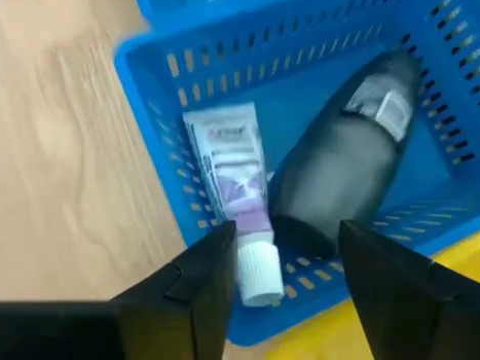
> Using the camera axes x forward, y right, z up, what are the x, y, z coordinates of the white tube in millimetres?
(145, -14, 21)
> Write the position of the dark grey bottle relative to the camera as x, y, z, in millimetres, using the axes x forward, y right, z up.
(130, 30, 0)
